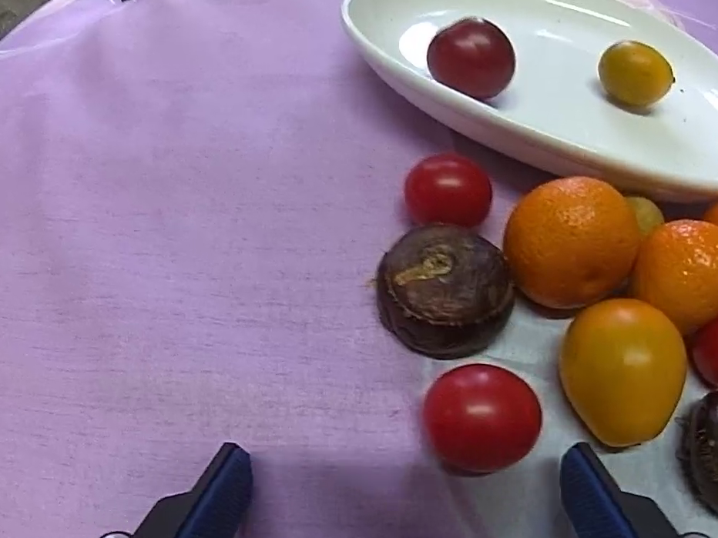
Could the gripper sweep through the whole left half of the photo and hit the small glossy red tomato located at 481,413?
No.
Would tapping the wide white ceramic plate located at 709,139 from the right move it closer to the middle of the image?
Yes.
